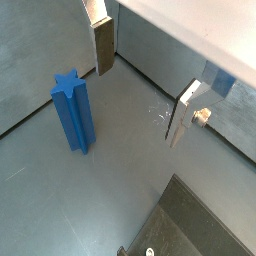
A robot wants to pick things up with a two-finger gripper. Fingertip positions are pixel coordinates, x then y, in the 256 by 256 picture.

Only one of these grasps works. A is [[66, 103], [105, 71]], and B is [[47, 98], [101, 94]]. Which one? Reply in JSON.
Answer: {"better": "B", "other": "finger_hits_object"}

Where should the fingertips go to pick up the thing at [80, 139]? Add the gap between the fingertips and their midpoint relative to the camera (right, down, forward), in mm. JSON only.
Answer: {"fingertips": [[49, 115], [95, 95]], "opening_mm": 65, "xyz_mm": [-73, -25, 221]}

